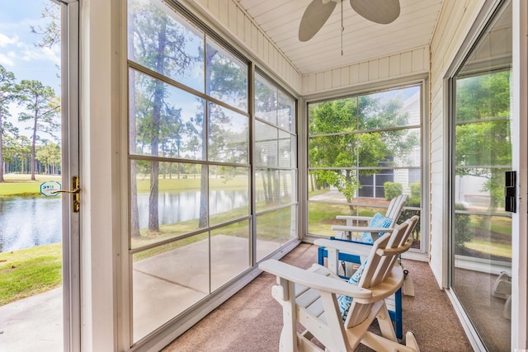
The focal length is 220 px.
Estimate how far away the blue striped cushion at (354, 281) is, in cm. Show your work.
Edges: (366, 260), (343, 321)
Physical size ~ 36.7 cm
Size in the image = sqrt((366 - 343)**2 + (321 - 260)**2) = 65 px
Depth = focal length * physical size / size in the image = 220 * 36.7 / 65 = 124.2 cm
